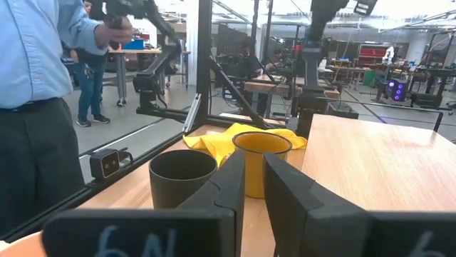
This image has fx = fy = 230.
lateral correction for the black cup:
left
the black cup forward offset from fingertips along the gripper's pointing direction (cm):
16
